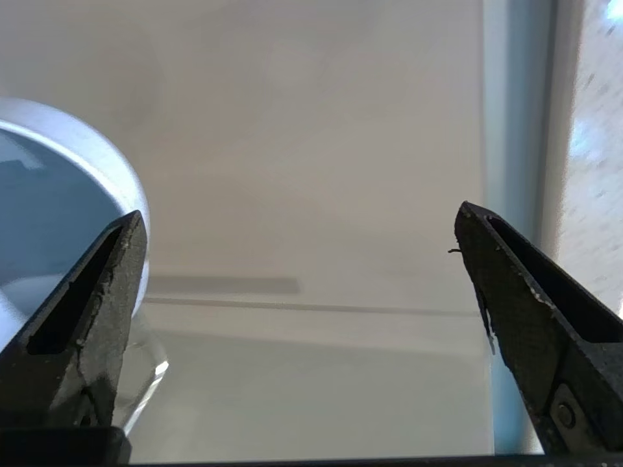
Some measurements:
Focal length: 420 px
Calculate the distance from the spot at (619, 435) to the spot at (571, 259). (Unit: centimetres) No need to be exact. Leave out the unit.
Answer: 21
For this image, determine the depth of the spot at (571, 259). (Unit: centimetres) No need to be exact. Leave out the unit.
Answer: 25
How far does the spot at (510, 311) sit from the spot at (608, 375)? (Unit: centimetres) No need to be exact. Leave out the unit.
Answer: 3
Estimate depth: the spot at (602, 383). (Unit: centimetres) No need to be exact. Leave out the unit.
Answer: 7
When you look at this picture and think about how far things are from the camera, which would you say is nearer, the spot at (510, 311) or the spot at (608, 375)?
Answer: spot at (608, 375)
